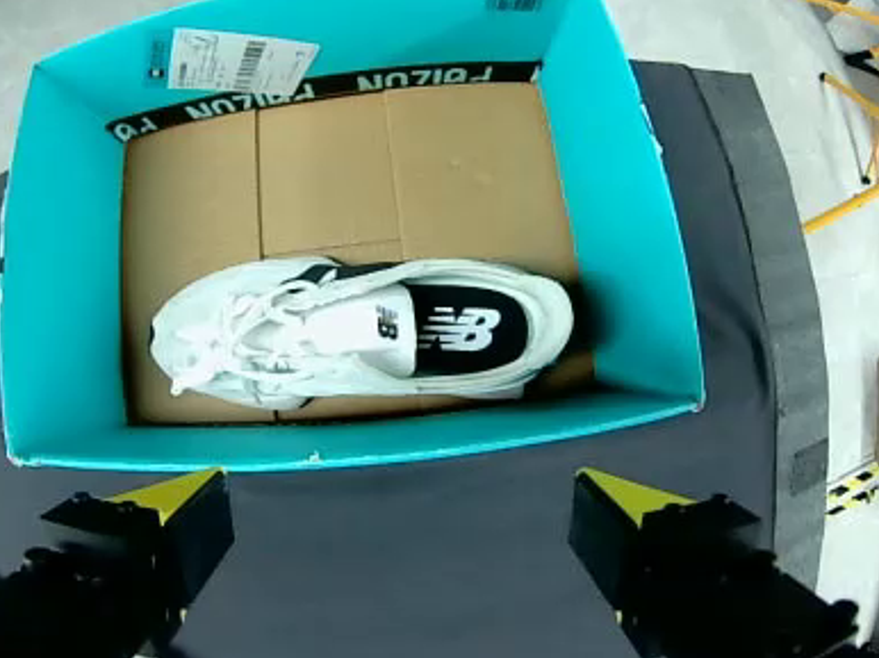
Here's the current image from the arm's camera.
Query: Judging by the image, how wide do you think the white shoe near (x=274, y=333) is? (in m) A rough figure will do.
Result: approximately 0.08 meters
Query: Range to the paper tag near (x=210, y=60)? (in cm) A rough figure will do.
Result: approximately 31 centimeters
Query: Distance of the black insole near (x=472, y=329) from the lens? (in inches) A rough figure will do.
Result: approximately 13 inches
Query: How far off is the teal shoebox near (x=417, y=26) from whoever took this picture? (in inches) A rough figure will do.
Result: approximately 12 inches
